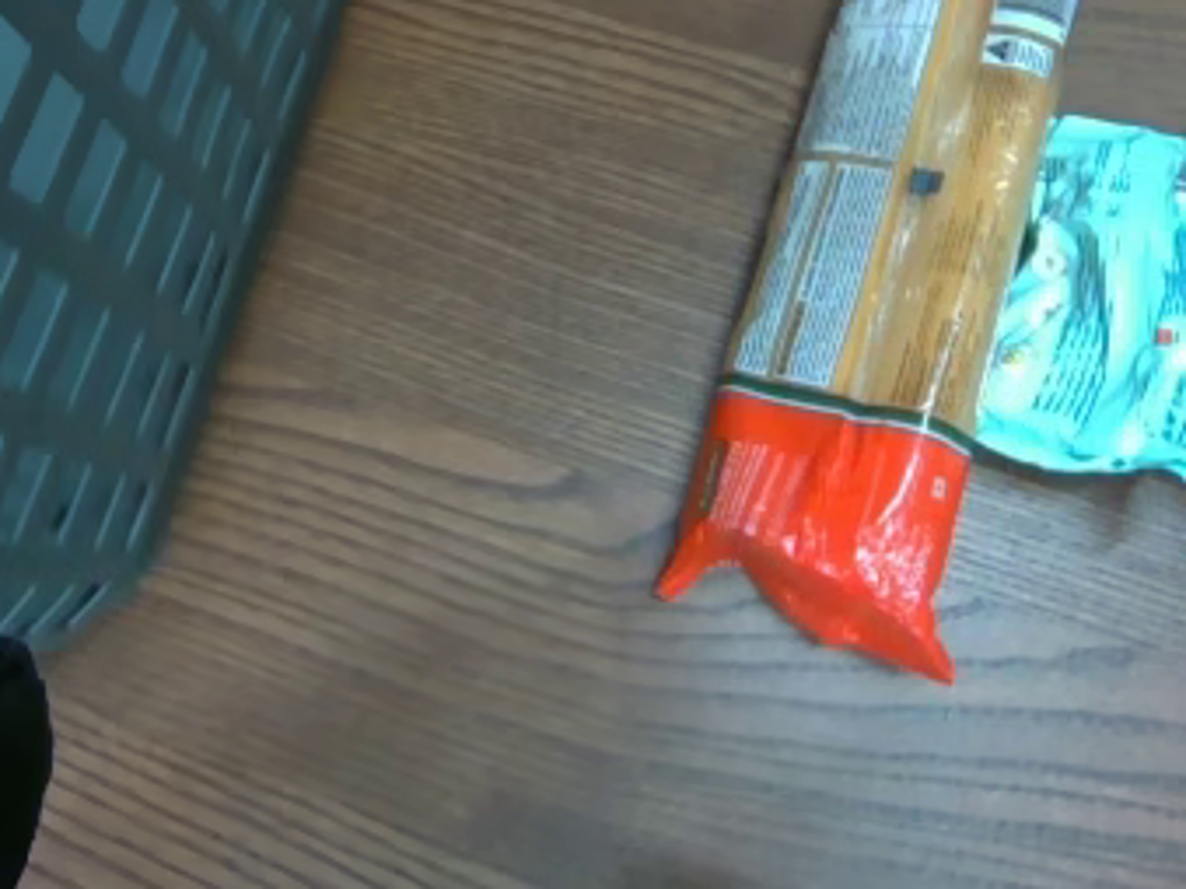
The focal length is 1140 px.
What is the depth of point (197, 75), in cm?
29.2
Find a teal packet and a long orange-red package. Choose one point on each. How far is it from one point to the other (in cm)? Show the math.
Teal packet: at (1103, 365), depth ≈ 33.8 cm
Long orange-red package: at (834, 460), depth ≈ 32.5 cm
Difference in the image plane ≈ 8.7 cm
Depth difference = 33.8 - 32.5 = 1.3 cm
Total distance = √(difference in the image plane² + depth difference²) = √(8.7² + 1.3²) = 8.8 cm
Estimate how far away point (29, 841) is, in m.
0.09
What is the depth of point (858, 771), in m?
0.34
